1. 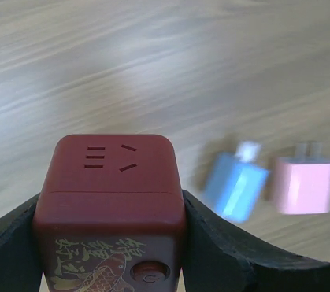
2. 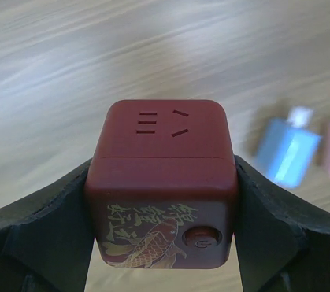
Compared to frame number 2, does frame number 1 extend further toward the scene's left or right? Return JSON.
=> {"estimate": "right"}
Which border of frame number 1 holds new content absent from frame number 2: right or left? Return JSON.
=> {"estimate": "right"}
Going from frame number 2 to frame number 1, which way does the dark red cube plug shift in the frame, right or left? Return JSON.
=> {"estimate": "left"}
